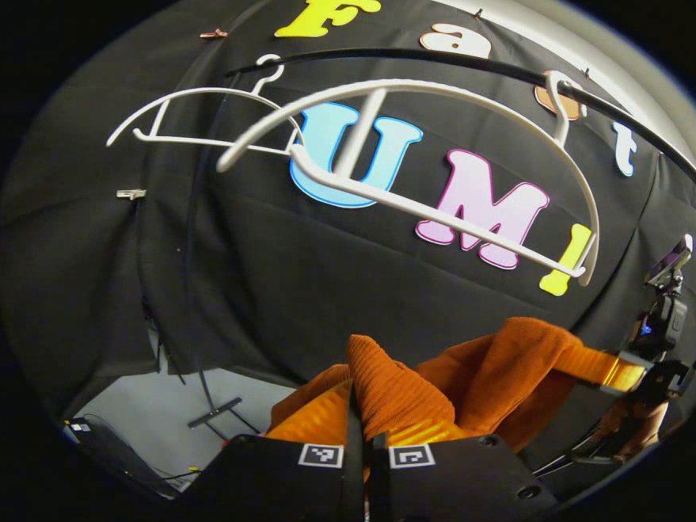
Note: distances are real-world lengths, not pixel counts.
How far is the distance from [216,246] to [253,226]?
176 millimetres

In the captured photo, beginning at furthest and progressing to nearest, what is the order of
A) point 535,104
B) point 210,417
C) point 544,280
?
point 210,417 > point 544,280 > point 535,104

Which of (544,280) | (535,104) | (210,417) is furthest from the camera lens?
(210,417)

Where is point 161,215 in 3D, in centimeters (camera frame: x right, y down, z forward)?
(-63.6, -17.4, 67.6)

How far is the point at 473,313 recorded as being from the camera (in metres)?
0.722

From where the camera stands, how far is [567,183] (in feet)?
1.651

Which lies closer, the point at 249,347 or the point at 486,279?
the point at 486,279

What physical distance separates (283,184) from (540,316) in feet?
3.177

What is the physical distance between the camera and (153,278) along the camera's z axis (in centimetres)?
73.4

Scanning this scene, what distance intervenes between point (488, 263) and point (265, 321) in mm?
785

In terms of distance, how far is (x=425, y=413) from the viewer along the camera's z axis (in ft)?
0.261

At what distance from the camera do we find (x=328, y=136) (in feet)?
1.851

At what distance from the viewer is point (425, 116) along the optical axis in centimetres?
52.6

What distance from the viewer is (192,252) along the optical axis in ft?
2.520

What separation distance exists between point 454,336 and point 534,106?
89.3 cm

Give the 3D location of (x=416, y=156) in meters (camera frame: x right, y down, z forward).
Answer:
(0.168, -0.303, 0.577)

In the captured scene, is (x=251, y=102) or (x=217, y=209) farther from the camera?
(x=217, y=209)

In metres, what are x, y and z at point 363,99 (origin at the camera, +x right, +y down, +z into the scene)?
(0.030, -0.465, 0.519)

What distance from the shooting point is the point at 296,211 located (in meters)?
0.667

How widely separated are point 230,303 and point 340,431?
0.918 metres

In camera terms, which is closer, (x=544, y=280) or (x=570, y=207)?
(x=570, y=207)

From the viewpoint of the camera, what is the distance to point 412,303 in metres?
0.744

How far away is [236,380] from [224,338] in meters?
0.307
